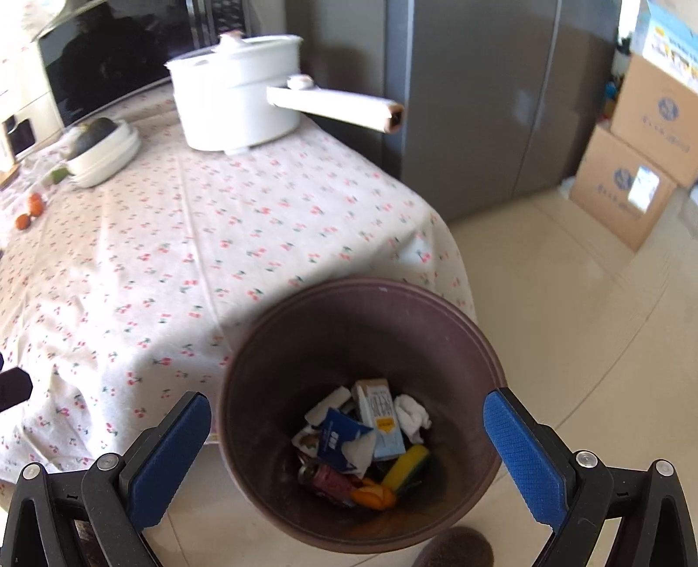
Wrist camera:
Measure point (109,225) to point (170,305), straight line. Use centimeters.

~21.1cm

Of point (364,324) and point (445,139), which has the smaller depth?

point (364,324)

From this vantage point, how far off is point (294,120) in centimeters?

~47.5cm

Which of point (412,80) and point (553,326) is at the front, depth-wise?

point (412,80)

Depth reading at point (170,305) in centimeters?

~27.2cm

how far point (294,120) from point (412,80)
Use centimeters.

~21.3cm

